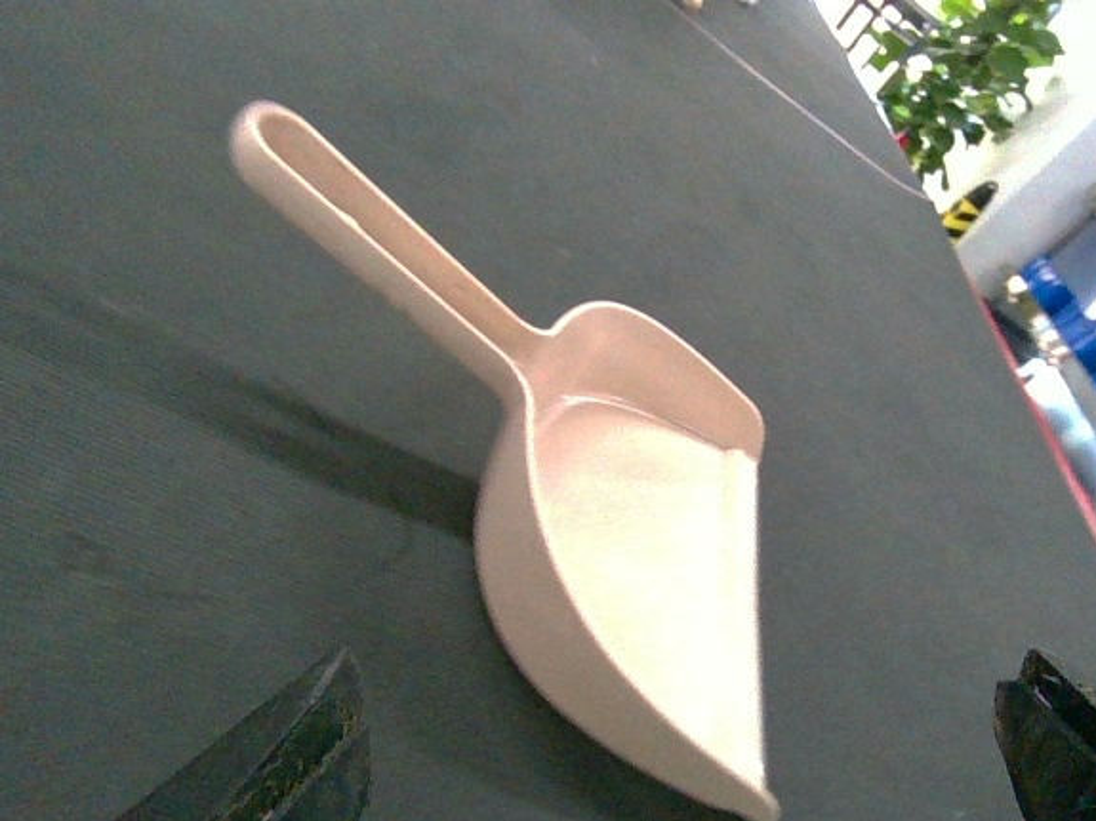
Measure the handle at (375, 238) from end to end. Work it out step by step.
Actual size ≈ 12.4 cm
Opposite edges: (236, 117), (520, 364)
Size in the image = √((520 - 236)² + (364 - 117)²) = 376 px
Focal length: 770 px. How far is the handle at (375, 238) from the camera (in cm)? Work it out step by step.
Distance = focal length × actual size / size in the image = 770 × 12.4 / 376 = 25.4 cm
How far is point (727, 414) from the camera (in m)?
0.46
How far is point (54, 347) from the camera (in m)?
0.26
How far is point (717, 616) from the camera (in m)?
0.37
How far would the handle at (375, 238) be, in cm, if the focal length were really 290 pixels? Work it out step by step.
Distance = focal length × actual size / size in the image = 290 × 12.4 / 376 = 9.6 cm
